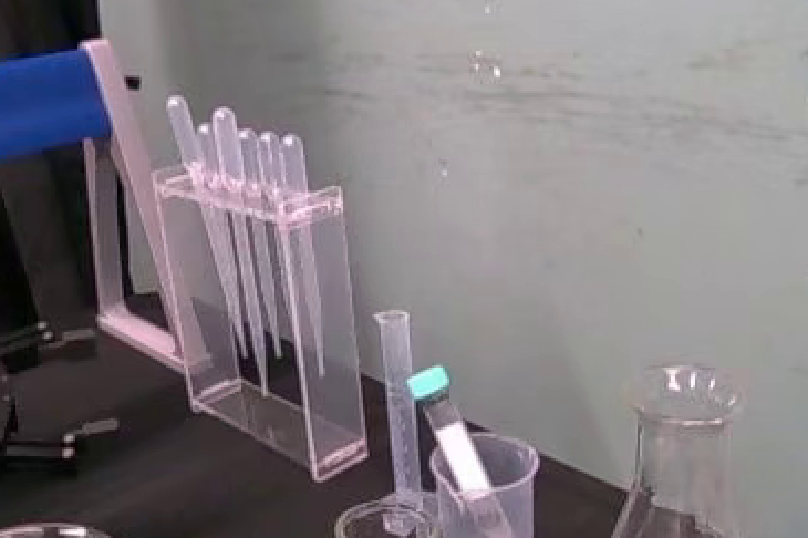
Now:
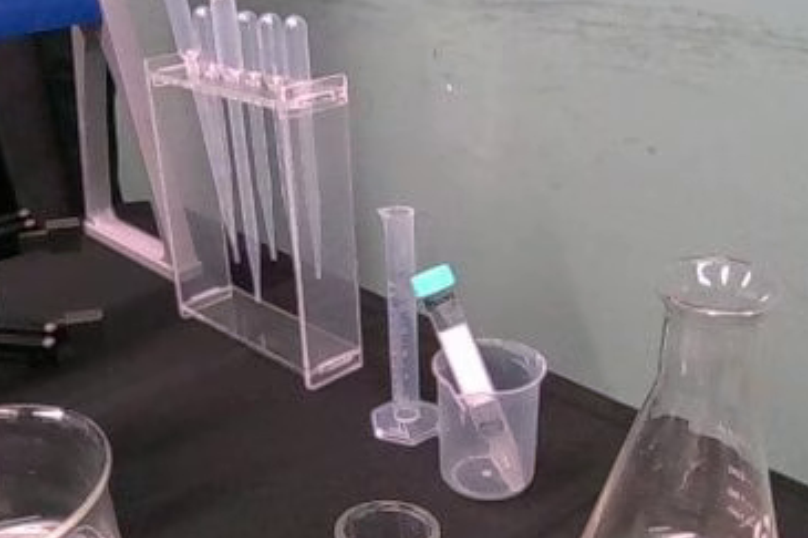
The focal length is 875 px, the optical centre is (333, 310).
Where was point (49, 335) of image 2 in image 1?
[68, 446]
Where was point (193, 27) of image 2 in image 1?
[197, 141]
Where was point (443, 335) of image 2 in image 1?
[440, 433]
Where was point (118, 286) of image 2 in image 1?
[132, 384]
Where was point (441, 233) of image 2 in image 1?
[441, 314]
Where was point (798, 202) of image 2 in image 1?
[781, 280]
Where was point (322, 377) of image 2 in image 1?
[328, 469]
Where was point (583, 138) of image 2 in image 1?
[574, 220]
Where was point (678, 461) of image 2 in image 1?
out of view
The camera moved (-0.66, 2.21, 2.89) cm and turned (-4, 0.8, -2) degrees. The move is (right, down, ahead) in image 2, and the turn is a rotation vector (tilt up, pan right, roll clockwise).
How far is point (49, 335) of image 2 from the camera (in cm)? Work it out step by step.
In image 1: (68, 446)
Lens distortion: small
Without the rotation = (68, 446) rotated by (4, -0.8, 2) degrees = (53, 375)
Shift in y = 375 − 335 = 40 px
Pixels from centre = 375 − 310 = 65 px
Depth = (focal length × move down − pixels from centre × move ahead) ÷ shift = (875 × 2.21 − 65 × 2.89) ÷ 40 = (1933.75 − 187.85) ÷ 40 = 1745.9 ÷ 40 = 43.6 cm
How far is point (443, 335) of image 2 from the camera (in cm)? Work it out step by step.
In image 1: (440, 433)
Lens distortion: small
Without the rotation = (440, 433) rotated by (4, -0.8, 2) degrees = (424, 374)
Shift in y = 374 − 335 = 39 px
Pixels from centre = 374 − 310 = 64 px
Depth = (focal length × move down − pixels from centre × move ahead) ÷ shift = (875 × 2.21 − 64 × 2.89) ÷ 39 = (1933.75 − 184.96) ÷ 39 = 1748.79 ÷ 39 = 44.8 cm
